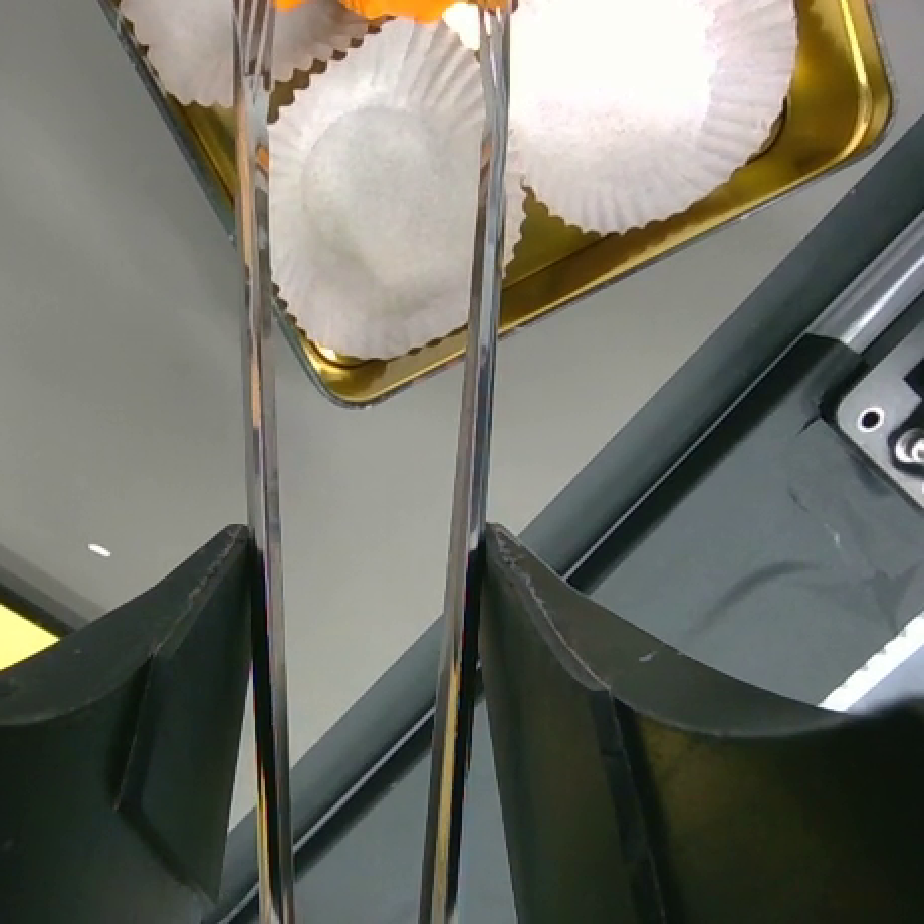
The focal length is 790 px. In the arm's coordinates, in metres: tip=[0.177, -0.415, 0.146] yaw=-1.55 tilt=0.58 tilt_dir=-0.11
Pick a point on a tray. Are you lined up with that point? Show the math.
Tray: pixel (838, 105)
Going straight down, the gripper lands at: (338, 391)
Offset right in the image ≈ 0.140 m
Offset up in the image ≈ 0.087 m
Image right, in the arm's axes = (cos(yaw), sin(yaw)) = (cos(-1.55), sin(-1.55)) = (0.021, -1.000)
Image up, in the arm's axes = (-sin(yaw), cos(yaw)) = (1.000, 0.021)
Move = offset right * image right + offset up * image up = 0.140 * (0.021, -1.000) + 0.087 * (1.000, 0.021) = (0.090, -0.138) m
Goal = tip + move = (0.177, -0.415) + (0.090, -0.138) = (0.267, -0.553) m
Distance to move = sqrt(0.090^2 + (-0.138)^2) = 0.165 m
Lined up (within 0.02 m)? 0.165 >= 0.02, so no
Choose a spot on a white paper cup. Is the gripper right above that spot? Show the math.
White paper cup: pixel (374, 149)
Going straight down, the gripper lands at: (338, 391)
Offset right in the image ≈ 0.012 m
Offset up in the image ≈ 0.078 m
Image right, in the arm's axes = (cos(yaw), sin(yaw)) = (cos(-1.55), sin(-1.55)) = (0.021, -1.000)
Image up, in the arm's axes = (-sin(yaw), cos(yaw)) = (1.000, 0.021)
Move = offset right * image right + offset up * image up = 0.012 * (0.021, -1.000) + 0.078 * (1.000, 0.021) = (0.078, -0.010) m
Goal = tip + move = (0.177, -0.415) + (0.078, -0.010) = (0.255, -0.425) m
Distance to move = sqrt(0.078^2 + (-0.010)^2) = 0.079 m
Lined up (within 0.02 m)? 0.079 >= 0.02, so no
